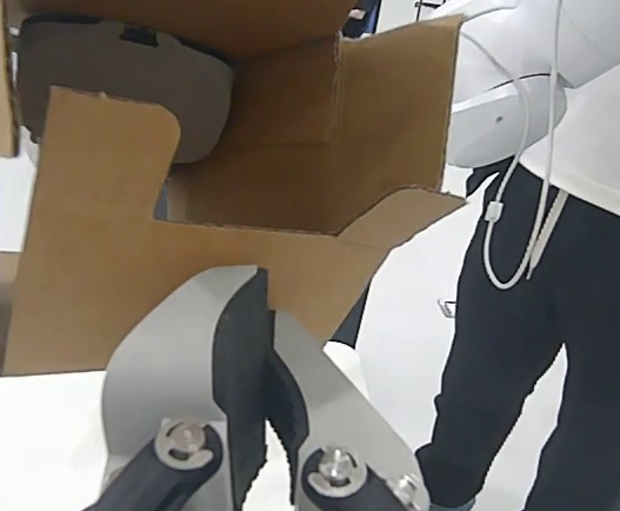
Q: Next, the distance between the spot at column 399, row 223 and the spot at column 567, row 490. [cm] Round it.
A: 86 centimeters
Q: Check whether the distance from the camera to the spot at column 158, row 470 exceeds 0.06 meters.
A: Yes
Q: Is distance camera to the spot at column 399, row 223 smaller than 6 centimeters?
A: No
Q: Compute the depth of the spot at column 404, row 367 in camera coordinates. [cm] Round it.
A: 185 centimeters
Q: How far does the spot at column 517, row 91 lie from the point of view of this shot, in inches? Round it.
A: 17 inches
